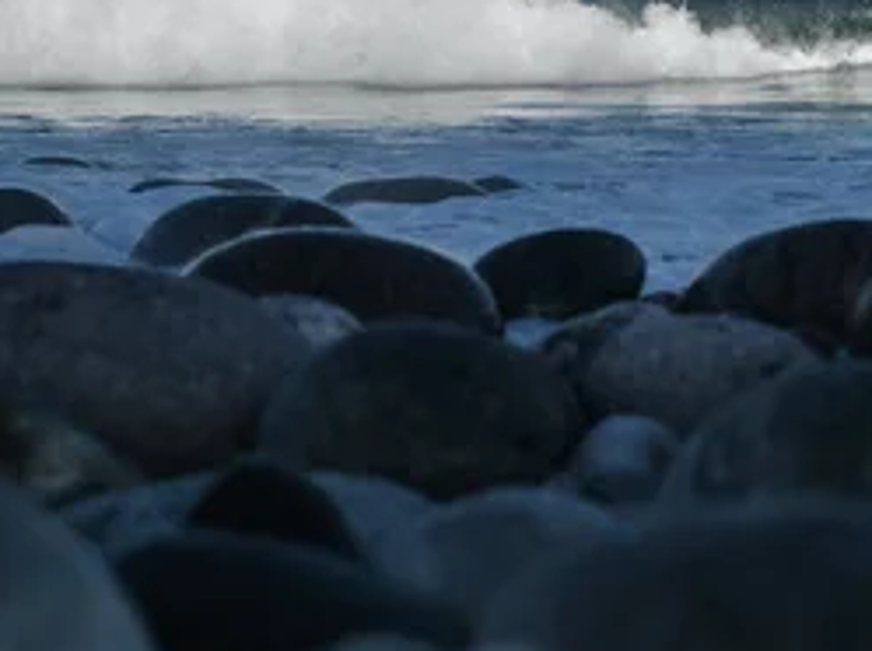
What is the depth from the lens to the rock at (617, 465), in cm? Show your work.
Edge pixels: (571, 460), (673, 460)
True size across the view ≈ 15.3 cm
Size in the image = 673 - 571 = 102 px
Focal length ≈ 1930 px
Depth = focal length · true size / size in the image = 1930 · 15.3 / 102 = 289.5 cm
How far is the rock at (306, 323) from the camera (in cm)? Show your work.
Edge pixels: (258, 300), (361, 327)
True size across the view ≈ 19.9 cm
Size in the image = √((361 - 258)² + (327 - 300)²) = 106 px
Depth = focal length · true size / size in the image = 1930 · 19.9 / 106 = 362.3 cm
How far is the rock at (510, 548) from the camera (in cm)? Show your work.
Edge pixels: (377, 546), (616, 519)
True size across the view ≈ 26.8 cm
Size in the image = √((616 - 377)² + (546 - 519)²) = 241 px
Depth = focal length · true size / size in the image = 1930 · 26.8 / 241 = 214.6 cm
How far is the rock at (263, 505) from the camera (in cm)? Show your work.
Edge pixels: (185, 518), (364, 553)
True size across the view ≈ 20.0 cm
Size in the image = √((364 - 185)² + (553 - 518)²) = 182 px
Depth = focal length · true size / size in the image = 1930 · 20.0 / 182 = 212.1 cm
